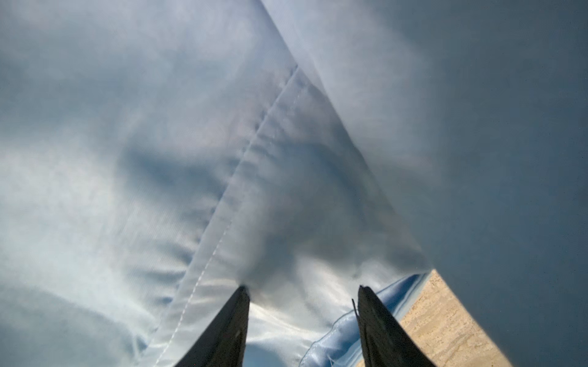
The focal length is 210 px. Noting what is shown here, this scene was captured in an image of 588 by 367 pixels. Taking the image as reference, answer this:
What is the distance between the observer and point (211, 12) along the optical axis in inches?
2.57

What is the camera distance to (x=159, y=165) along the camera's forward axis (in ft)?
0.244

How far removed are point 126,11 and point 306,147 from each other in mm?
69

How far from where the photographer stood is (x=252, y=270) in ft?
0.307

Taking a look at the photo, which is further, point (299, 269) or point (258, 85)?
point (299, 269)

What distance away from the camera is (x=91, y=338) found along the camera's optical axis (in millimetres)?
89

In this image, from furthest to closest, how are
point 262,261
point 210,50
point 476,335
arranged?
point 476,335 > point 262,261 > point 210,50

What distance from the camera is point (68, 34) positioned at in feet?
0.204

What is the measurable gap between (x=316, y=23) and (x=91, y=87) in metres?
0.076

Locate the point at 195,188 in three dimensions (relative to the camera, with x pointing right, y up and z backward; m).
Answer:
(-0.040, -0.003, -0.079)

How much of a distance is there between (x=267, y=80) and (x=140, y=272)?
85 mm

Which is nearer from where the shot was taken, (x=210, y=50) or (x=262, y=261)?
(x=210, y=50)

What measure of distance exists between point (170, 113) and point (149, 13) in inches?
1.09

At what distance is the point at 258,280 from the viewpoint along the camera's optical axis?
96 millimetres

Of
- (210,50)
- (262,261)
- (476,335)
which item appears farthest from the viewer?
(476,335)

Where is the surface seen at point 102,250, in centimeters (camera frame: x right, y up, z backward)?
(-7.6, -2.5, -7.8)

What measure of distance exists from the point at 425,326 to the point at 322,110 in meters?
0.179

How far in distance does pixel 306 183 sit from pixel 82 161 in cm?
7.9

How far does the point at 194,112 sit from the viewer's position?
72 millimetres

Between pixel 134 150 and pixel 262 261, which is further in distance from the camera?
pixel 262 261

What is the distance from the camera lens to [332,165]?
8.9 cm

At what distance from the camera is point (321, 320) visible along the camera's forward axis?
11.4 cm

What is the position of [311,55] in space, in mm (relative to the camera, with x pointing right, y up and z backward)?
(4, 43, -75)
